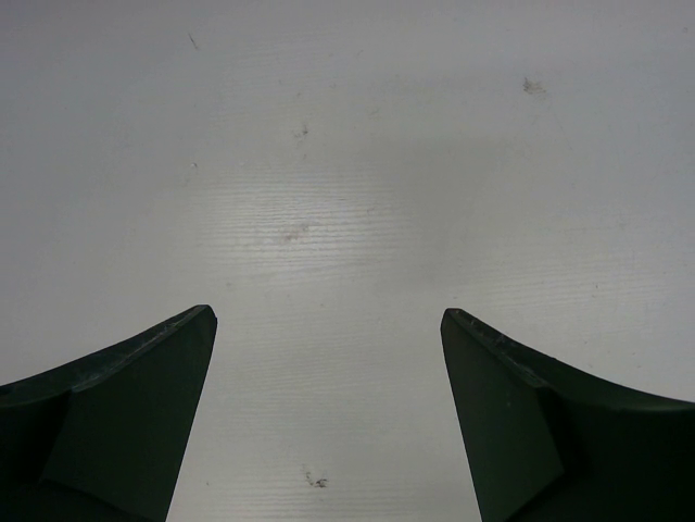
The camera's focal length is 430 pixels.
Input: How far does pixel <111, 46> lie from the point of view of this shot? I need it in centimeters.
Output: About 37.3 cm from the camera.
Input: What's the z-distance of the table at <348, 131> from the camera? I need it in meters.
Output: It's about 0.351 m away.
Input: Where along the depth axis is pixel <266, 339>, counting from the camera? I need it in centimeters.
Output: Roughly 32.6 cm from the viewpoint.
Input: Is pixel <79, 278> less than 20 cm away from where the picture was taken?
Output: No
